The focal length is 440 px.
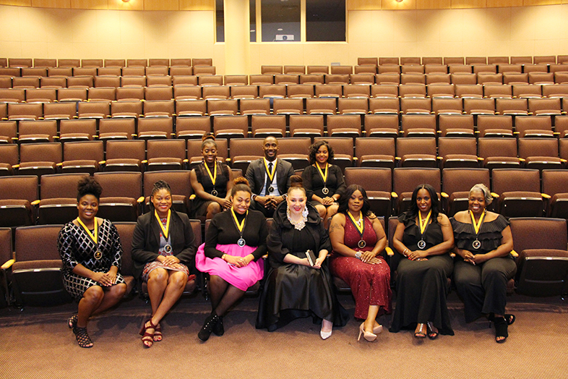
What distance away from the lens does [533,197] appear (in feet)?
10.7

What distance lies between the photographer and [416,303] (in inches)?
97.9

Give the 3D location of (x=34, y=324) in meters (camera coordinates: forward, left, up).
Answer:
(2.60, 1.46, -0.79)

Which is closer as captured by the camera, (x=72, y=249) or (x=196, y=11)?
(x=72, y=249)

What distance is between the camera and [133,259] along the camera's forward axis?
2.62m

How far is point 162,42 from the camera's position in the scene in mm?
9536

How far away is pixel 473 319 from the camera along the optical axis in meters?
2.51

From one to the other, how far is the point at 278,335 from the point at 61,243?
1.32 meters

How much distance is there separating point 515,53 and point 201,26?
6.70 metres

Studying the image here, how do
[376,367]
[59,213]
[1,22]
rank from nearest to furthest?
1. [376,367]
2. [59,213]
3. [1,22]

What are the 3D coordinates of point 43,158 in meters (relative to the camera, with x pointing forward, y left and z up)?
(4.00, 2.17, 0.28)

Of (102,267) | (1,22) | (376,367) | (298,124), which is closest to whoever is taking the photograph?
(376,367)

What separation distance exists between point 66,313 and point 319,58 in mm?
7879

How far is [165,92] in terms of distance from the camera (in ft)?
20.2

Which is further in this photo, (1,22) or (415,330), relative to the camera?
(1,22)

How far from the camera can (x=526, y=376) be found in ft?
6.81

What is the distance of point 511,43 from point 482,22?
75 cm

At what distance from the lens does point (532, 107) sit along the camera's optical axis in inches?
209

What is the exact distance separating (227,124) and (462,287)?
3.02 meters

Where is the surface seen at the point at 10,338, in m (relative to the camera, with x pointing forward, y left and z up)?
(2.44, 1.51, -0.82)

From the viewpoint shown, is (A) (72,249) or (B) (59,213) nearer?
(A) (72,249)

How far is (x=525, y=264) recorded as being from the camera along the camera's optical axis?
2.56m

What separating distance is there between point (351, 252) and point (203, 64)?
6.79m
